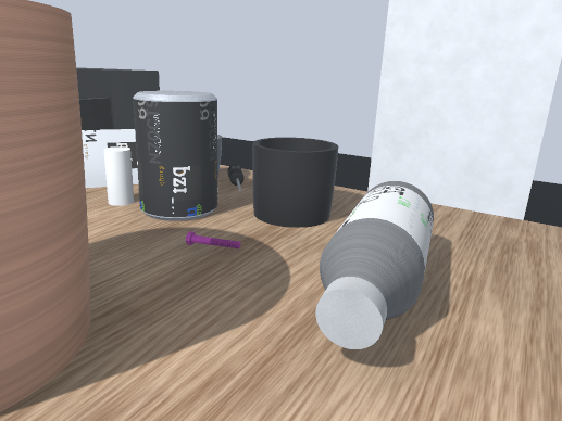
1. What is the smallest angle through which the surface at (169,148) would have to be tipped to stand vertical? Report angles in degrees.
0
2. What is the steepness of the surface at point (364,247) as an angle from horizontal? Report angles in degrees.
25
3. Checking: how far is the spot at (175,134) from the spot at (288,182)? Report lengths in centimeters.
10.3
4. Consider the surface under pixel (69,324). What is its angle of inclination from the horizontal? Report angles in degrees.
86
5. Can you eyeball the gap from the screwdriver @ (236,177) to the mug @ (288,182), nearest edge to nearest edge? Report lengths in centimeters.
3.3
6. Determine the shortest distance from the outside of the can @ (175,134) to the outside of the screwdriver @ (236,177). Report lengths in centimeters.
3.4
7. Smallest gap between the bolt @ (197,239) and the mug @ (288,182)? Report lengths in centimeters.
6.1
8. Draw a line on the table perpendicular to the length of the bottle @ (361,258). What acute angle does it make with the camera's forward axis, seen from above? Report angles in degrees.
68
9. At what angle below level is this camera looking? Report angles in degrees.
19
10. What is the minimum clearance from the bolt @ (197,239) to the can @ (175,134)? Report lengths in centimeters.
4.4
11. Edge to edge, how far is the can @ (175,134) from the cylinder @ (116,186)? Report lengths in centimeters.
1.5
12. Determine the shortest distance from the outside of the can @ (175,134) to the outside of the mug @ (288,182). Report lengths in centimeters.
3.3
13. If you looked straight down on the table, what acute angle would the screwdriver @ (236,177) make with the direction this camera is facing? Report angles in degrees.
11
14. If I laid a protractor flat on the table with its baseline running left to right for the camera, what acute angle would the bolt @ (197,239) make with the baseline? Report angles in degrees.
13
